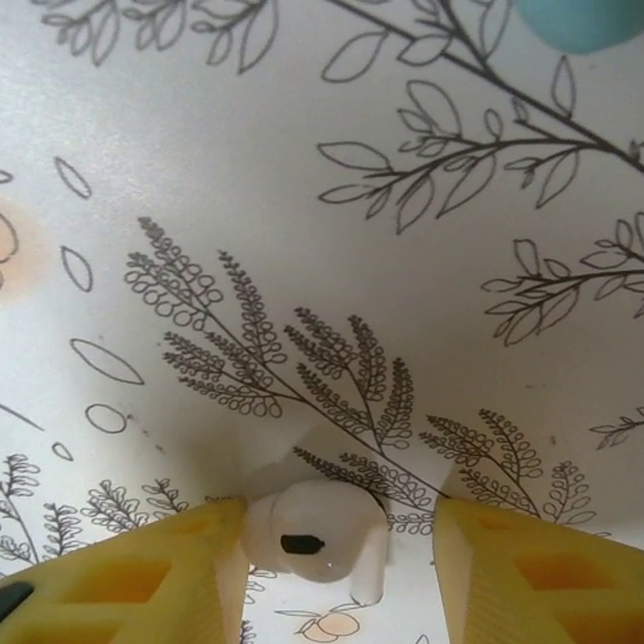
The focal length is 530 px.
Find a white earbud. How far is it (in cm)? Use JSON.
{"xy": [305, 540], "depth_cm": 8.4}
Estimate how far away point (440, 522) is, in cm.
8.8
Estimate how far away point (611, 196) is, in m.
0.060
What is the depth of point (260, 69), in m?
0.054
